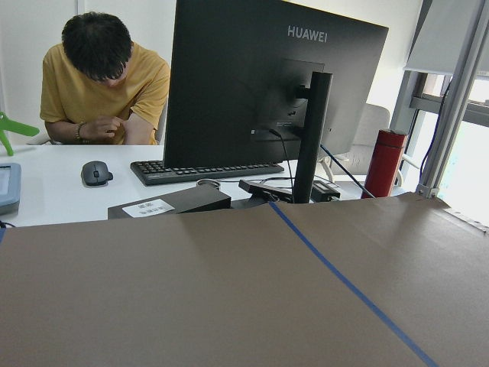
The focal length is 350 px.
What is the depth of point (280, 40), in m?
0.640
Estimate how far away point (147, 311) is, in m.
0.346
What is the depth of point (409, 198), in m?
0.692
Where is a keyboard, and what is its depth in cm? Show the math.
Position in the image: (151, 172)
Edge pixels: (134, 173), (275, 173)
Span in pixels = 275 - 134 = 141 px
True span ~ 35.0 cm
Depth = focal length * true span / span in pixels = 350 * 35.0 / 141 = 86.9 cm
